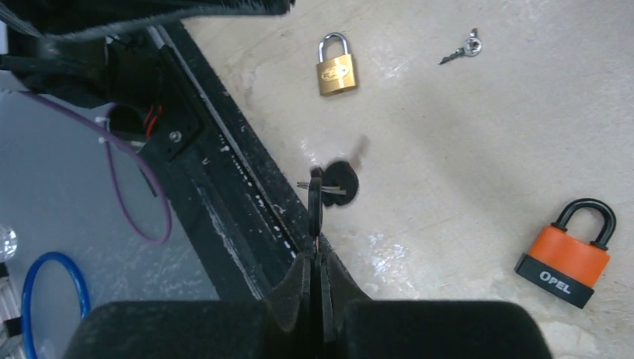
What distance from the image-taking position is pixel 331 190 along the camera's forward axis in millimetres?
150

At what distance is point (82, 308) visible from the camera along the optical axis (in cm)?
48.1

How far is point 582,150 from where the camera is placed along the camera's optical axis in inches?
9.53

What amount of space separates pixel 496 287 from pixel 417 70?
19.2 cm

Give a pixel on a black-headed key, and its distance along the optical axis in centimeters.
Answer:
[315, 203], 13.3 centimeters

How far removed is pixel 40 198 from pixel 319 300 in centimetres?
64.9

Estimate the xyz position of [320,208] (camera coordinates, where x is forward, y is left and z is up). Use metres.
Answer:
(0.135, -0.001, -0.012)

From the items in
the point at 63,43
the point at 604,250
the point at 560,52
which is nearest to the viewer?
the point at 604,250

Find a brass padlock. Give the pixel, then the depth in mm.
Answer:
(336, 69), 318 mm

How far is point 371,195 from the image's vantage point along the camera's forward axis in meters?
0.312

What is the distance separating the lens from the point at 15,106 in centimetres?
58.8

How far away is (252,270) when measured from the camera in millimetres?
362

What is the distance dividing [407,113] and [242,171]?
18.6 centimetres

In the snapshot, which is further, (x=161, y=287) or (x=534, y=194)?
(x=161, y=287)

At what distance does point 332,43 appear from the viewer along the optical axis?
329 millimetres

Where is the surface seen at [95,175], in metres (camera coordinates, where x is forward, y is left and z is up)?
(0.486, 0.320, 0.006)

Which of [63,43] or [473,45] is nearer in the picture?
[473,45]

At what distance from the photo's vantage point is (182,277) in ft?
1.339

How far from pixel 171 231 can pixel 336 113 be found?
9.99 inches
